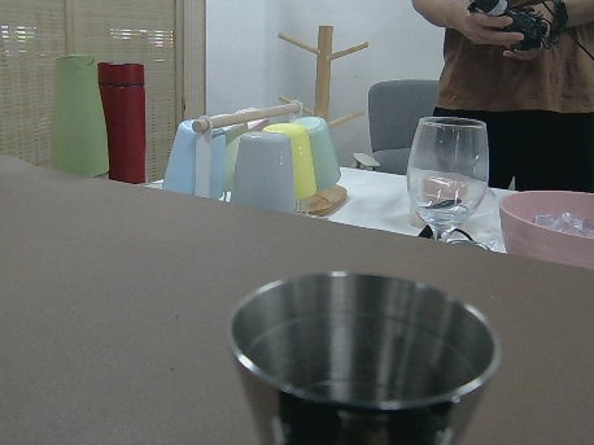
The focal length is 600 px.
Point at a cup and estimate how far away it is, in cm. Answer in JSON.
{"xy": [365, 370], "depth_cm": 13.0}
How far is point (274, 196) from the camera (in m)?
0.663
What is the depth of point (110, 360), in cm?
31.1
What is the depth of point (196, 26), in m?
2.074
